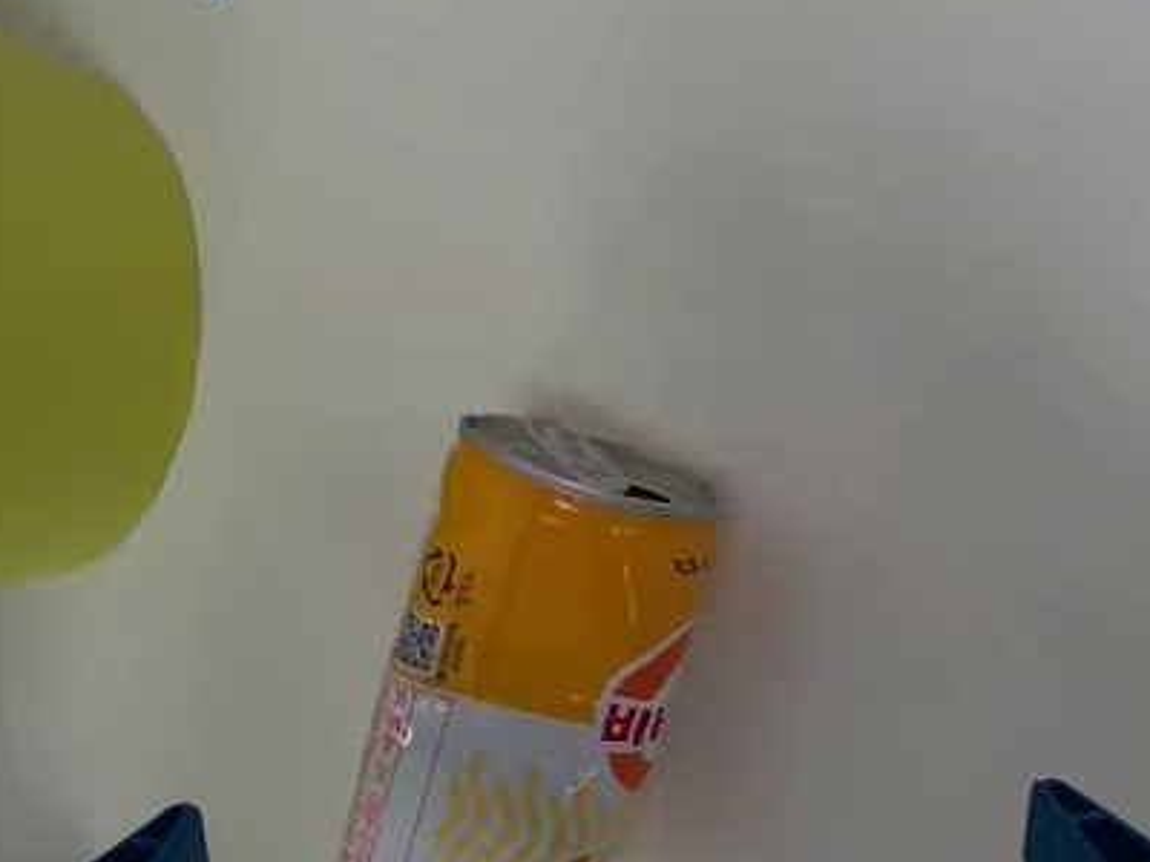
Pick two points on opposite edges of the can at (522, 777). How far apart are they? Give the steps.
True span: about 5.2 cm
Edges: (369, 732), (634, 810)
Span in pixels = sqrt((634 - 369)^2 + (810 - 732)^2) = 276 px
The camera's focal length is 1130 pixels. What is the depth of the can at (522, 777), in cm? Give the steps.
Depth = focal length * true span / span in pixels = 1130 * 5.2 / 276 = 21.3 cm
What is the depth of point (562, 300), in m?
0.25
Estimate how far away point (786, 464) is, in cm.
22.0
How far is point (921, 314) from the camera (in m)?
0.20
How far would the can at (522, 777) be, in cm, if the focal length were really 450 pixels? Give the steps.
Depth = focal length * true span / span in pixels = 450 * 5.2 / 276 = 8.5 cm
